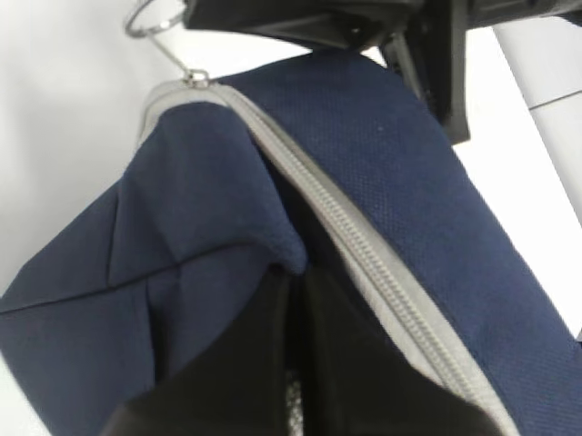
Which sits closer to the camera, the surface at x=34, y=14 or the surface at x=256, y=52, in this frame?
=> The surface at x=34, y=14
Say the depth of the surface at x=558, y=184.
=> 622mm
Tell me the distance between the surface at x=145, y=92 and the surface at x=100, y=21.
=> 52mm
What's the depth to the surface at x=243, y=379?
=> 66mm
